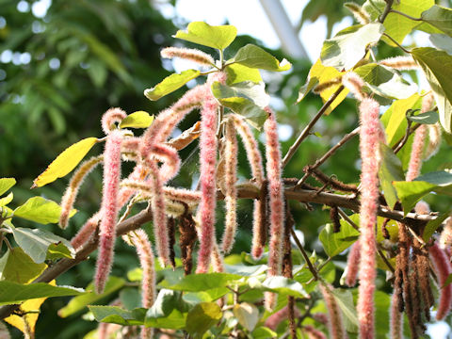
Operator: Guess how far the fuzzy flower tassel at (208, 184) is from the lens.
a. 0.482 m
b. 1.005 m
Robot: b
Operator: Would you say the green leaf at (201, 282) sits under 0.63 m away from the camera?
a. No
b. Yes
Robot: a
